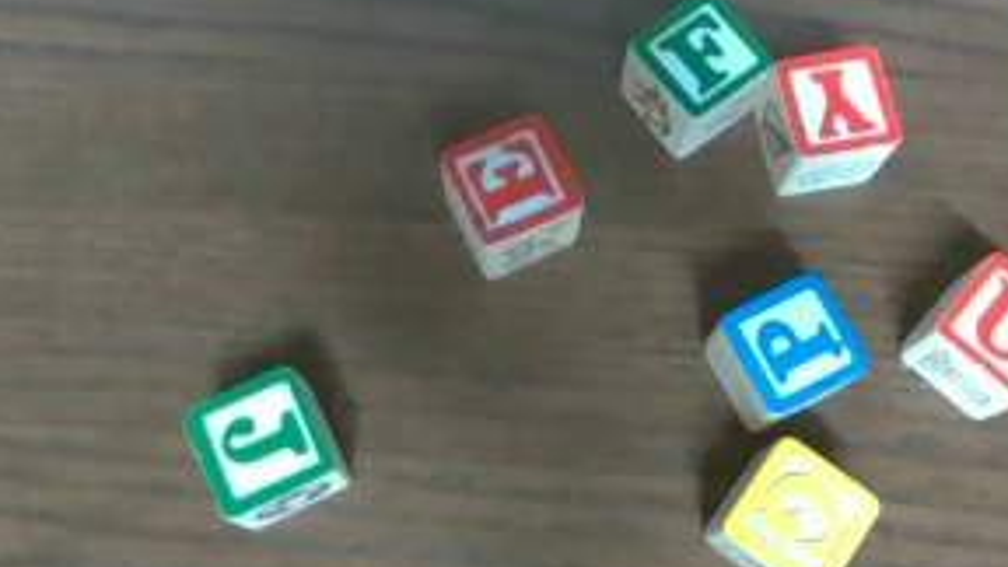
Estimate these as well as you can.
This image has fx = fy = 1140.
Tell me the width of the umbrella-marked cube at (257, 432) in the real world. 3.0 cm.
